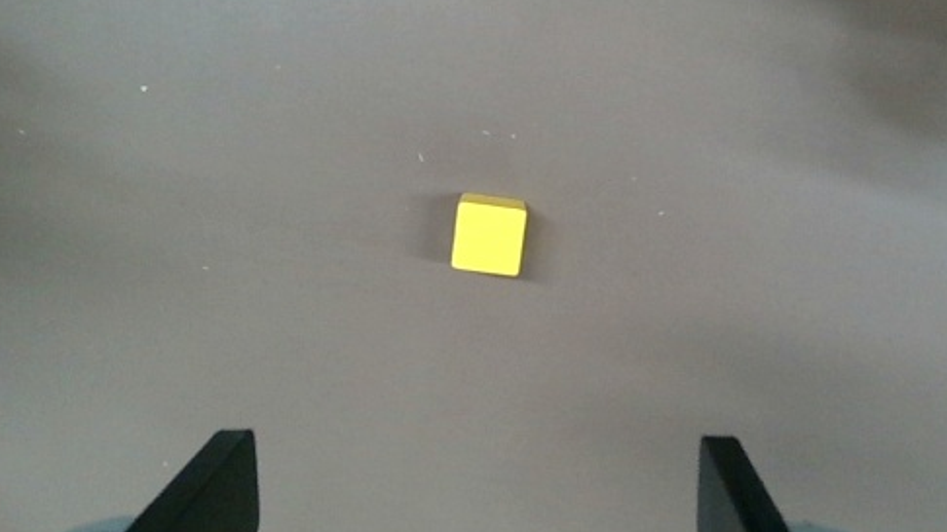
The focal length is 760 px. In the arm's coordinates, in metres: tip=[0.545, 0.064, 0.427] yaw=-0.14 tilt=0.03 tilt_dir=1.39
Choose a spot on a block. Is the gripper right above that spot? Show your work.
Block: pixel (488, 240)
Where the gripper would land: (514, 215)
Error right in the picture ≈ -0.019 m
Error up in the picture ≈ -0.019 m
Picture right, in the arm's axes = (cos(yaw), sin(yaw)) = (cos(-0.14), sin(-0.14)) = (0.990, -0.140)
Picture up, in the arm's axes = (-sin(yaw), cos(yaw)) = (0.140, 0.990)
Move = error right × picture right + error up × picture up = -0.019 × (0.990, -0.140) + (-0.019) × (0.140, 0.990) = (-0.021, -0.016) m
New position = tip + move = (0.545, 0.064) + (-0.021, -0.016) = (0.524, 0.048) m
Distance to move = √((-0.021)² + (-0.016)²) = 0.026 m
Lined up (within 0.02 m)? 0.026 ≥ 0.02, so no
